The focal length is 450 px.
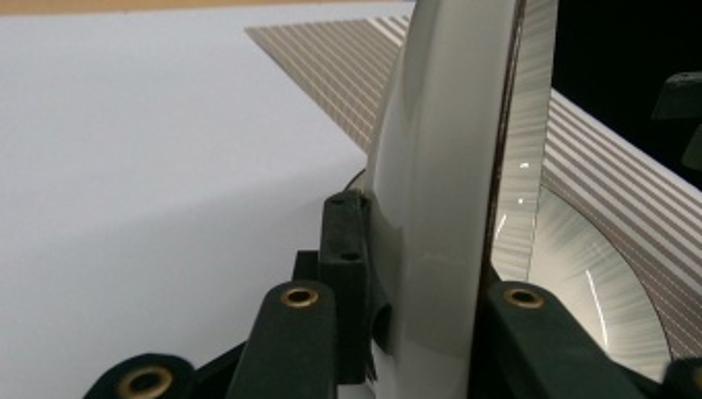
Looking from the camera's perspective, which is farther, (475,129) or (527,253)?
(527,253)

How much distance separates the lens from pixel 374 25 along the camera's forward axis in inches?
18.92

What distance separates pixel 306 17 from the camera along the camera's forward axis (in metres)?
0.445

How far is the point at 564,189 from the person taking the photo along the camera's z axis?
373mm

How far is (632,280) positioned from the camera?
0.823 ft

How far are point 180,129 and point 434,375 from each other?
0.251m

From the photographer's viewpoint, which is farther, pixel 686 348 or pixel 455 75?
pixel 686 348

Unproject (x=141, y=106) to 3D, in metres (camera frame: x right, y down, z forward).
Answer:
(-0.135, -0.060, 0.285)

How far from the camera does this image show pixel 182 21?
0.373m

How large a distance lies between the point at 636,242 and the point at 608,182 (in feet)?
0.231

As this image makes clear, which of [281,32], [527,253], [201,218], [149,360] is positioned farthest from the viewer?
[281,32]

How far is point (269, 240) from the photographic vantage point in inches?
9.56

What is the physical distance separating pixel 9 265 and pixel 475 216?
20.7 cm

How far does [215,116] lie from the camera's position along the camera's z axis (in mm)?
301

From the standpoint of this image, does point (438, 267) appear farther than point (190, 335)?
No

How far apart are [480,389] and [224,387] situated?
0.042 metres

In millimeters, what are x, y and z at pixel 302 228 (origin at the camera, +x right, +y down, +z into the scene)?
(-28, 17, 257)

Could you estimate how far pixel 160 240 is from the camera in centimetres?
22.1

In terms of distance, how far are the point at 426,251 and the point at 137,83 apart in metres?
0.288

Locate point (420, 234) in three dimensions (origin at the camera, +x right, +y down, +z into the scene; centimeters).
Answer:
(1.1, 0.6, 7.2)

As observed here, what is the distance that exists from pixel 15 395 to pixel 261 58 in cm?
28.6

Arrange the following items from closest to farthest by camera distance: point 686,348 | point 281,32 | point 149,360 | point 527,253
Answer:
point 149,360, point 527,253, point 686,348, point 281,32

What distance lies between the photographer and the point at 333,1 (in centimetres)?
52.7
